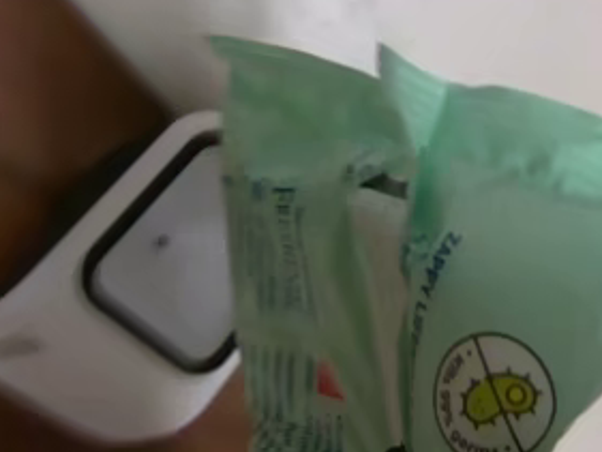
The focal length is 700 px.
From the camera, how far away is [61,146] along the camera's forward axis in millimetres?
341

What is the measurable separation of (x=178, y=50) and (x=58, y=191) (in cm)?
8.7

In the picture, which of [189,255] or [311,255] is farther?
[189,255]

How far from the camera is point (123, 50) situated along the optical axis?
370mm

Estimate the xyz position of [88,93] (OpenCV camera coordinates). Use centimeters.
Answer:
(-9.6, -6.2, 35.5)

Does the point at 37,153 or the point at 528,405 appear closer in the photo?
the point at 528,405

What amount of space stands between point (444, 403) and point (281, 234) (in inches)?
2.05

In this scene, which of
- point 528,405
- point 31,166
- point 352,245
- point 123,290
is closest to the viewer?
point 528,405

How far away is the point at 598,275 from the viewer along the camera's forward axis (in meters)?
0.08

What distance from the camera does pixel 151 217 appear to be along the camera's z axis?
0.28 m

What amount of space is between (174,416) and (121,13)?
190mm

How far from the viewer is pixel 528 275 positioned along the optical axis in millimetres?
78

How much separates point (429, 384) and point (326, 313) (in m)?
0.04

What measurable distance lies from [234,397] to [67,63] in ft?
0.60

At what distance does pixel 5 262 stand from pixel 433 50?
19.8cm

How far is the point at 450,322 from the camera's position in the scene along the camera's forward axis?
78mm

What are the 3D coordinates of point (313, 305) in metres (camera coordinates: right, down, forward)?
(0.003, 0.013, 0.119)

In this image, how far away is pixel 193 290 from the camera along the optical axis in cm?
28.9

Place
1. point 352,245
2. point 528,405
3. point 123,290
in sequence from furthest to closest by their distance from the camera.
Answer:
point 123,290, point 352,245, point 528,405

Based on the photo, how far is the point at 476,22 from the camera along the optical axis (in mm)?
270

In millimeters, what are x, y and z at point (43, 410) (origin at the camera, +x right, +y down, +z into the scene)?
(-103, 76, 310)

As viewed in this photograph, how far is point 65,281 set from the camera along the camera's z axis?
0.863 feet
